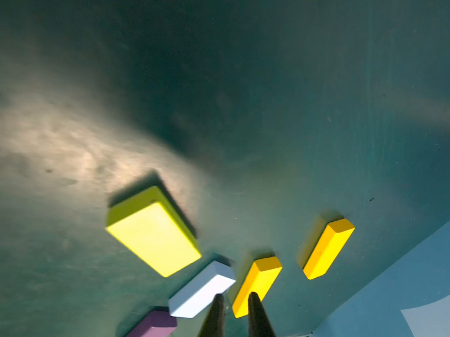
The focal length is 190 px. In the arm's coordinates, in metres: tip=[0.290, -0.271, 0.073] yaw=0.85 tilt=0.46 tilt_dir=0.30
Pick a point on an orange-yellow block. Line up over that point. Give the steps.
Orange-yellow block: at (257, 284)
Where the gripper would land: (204, 207)
Error right in the picture ≈ 0.040 m
Error up in the picture ≈ -0.114 m
Picture right, in the arm's axes = (cos(yaw), sin(yaw)) = (cos(0.85), sin(0.85)) = (0.660, 0.751)
Picture up, in the arm's axes = (-sin(yaw), cos(yaw)) = (-0.751, 0.660)
Move = error right * picture right + error up * picture up = 0.040 * (0.660, 0.751) + (-0.114) * (-0.751, 0.660) = (0.112, -0.045) m
New position = tip + move = (0.290, -0.271) + (0.112, -0.045) = (0.402, -0.316) m
Length of the move = sqrt(0.112^2 + (-0.045)^2) = 0.121 m
Lined up before moving (within 0.02 m)? 0.121 >= 0.02, so no
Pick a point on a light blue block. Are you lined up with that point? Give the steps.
Light blue block: at (202, 290)
Where the gripper would land: (204, 207)
Error right in the picture ≈ -0.015 m
Error up in the picture ≈ -0.081 m
Picture right, in the arm's axes = (cos(yaw), sin(yaw)) = (cos(0.85), sin(0.85)) = (0.660, 0.751)
Picture up, in the arm's axes = (-sin(yaw), cos(yaw)) = (-0.751, 0.660)
Move = error right * picture right + error up * picture up = -0.015 * (0.660, 0.751) + (-0.081) * (-0.751, 0.660) = (0.051, -0.065) m
New position = tip + move = (0.290, -0.271) + (0.051, -0.065) = (0.341, -0.336) m
Length of the move = sqrt(0.051^2 + (-0.065)^2) = 0.083 m
Lined up (within 0.02 m)? 0.083 >= 0.02, so no
